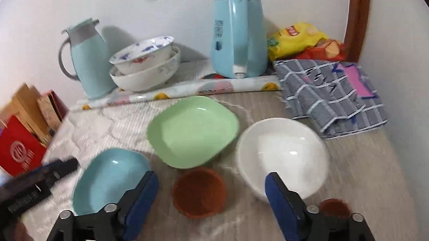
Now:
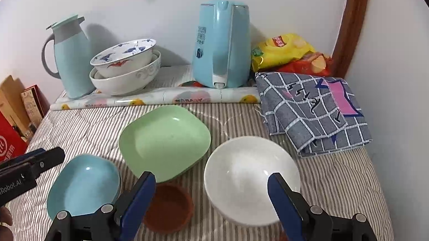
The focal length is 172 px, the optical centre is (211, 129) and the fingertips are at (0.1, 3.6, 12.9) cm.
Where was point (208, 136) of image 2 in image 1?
[235, 123]
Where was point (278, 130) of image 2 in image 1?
[301, 113]
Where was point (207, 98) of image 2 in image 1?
[230, 87]
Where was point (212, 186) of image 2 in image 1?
[243, 169]
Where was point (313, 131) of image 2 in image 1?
[334, 112]
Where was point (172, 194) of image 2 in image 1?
[203, 179]
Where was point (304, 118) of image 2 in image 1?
[325, 100]
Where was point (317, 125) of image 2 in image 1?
[337, 107]
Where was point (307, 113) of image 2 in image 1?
[327, 96]
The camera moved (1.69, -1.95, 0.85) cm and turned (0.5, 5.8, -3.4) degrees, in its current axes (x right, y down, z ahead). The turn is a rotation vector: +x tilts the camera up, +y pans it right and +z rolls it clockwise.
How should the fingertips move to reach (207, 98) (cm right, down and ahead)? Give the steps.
In image 1: (230, 87)
Lens distortion: small
Corrected for the turn = (230, 87) rotated by (-0.5, -5.8, 3.4) degrees = (215, 90)
Shift in x = 215 - 207 = 8 px, too small to triangulate
Estimated depth ~ 35.8 cm
Right of the camera = (x - centre x) * depth / focal length = (207 - 211) * 35.8 / 172 = -0.8 cm
Down from the camera = (y - centre y) * depth / focal length = (98 - 129) * 35.8 / 172 = -6.5 cm
Offset = (right, down, depth) - fingertips = (-0.8, -6.5, 35.8) - (0.1, 3.6, 12.9) = (-0.9, -10.1, 22.9) cm
Would closing now pinch that exact spot? no
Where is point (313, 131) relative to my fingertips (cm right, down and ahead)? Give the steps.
In image 1: (334, 112)
Lens distortion: too large to triangulate
Estimated depth ~ 25.0 cm
Right of the camera ~ 16.9 cm
Down from the camera ~ 0.4 cm
Offset = (right, down, depth) - fingertips = (16.9, 0.4, 25.0) - (0.1, 3.6, 12.9) = (16.8, -3.2, 12.1) cm
Would closing now pinch that exact spot? no
